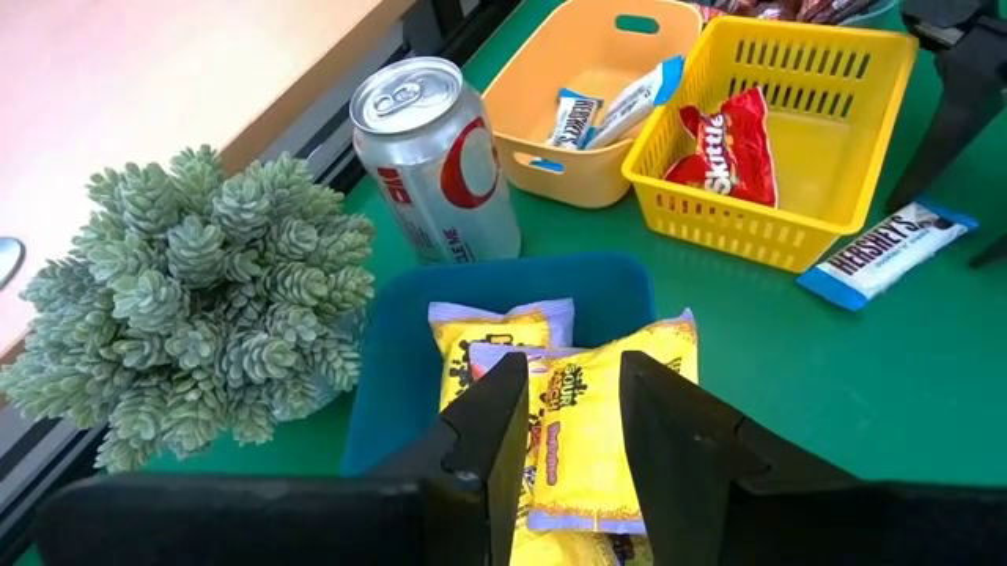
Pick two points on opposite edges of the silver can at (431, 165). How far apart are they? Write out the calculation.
Physical span ≈ 5.7 cm
Edge pixels: (378, 182), (494, 147)
Apparent span = √((494 - 378)² + (182 - 147)²) = 121 px
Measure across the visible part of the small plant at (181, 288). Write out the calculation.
Physical span ≈ 10.9 cm
Edge pixels: (156, 166), (213, 439)
Apparent span = √((213 - 156)² + (439 - 166)²) = 279 px
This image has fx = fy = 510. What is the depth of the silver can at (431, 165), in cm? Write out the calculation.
Depth = focal length · physical span / apparent span = 510 · 5.7 / 121 = 24.0 cm
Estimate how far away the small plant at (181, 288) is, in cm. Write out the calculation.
Depth = focal length · physical span / apparent span = 510 · 10.9 / 279 = 19.9 cm
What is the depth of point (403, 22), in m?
0.53
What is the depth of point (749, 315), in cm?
27.0
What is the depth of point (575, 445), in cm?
19.9
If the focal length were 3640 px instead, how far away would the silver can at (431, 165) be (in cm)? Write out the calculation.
Depth = focal length · physical span / apparent span = 3640 · 5.7 / 121 = 171.5 cm
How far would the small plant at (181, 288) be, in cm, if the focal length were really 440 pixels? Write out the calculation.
Depth = focal length · physical span / apparent span = 440 · 10.9 / 279 = 17.2 cm
